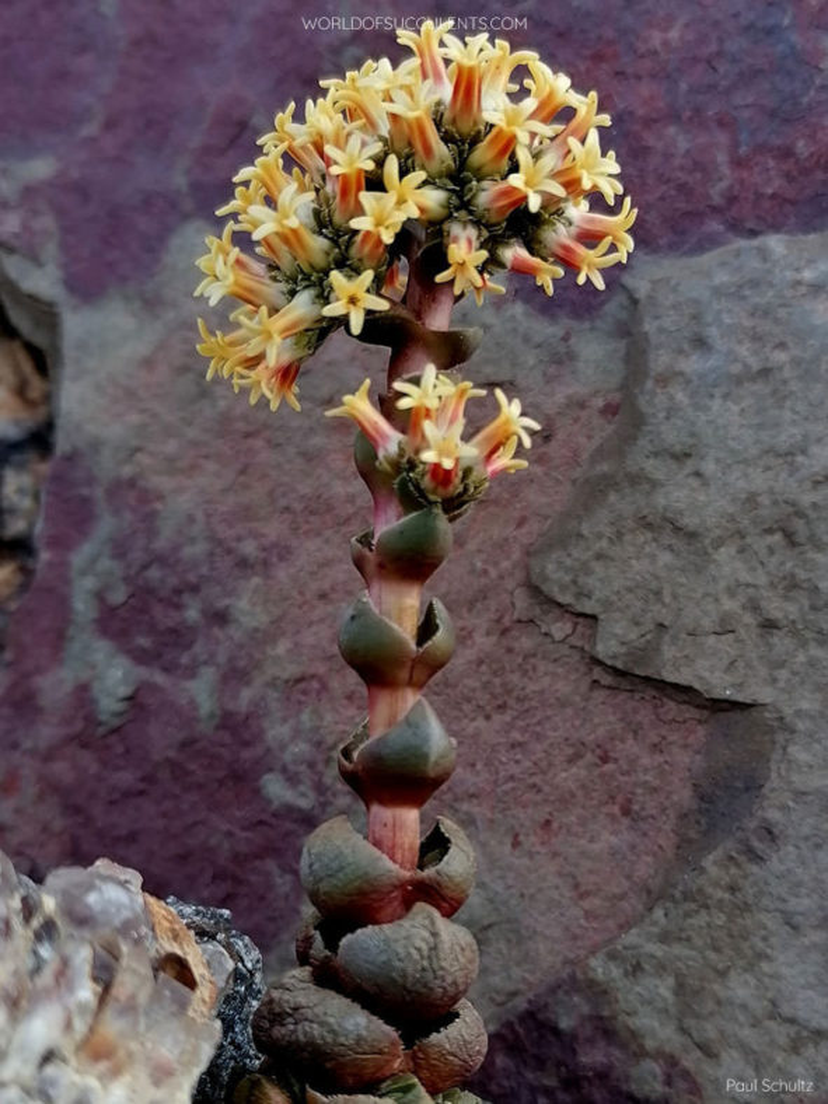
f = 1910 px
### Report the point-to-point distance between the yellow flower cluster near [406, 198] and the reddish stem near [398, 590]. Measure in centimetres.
4.2 cm.

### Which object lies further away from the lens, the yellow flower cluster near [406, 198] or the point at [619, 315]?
The point at [619, 315].

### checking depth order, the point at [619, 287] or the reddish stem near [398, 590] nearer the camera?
The reddish stem near [398, 590].

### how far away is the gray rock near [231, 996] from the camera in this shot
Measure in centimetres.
23.0 cm.

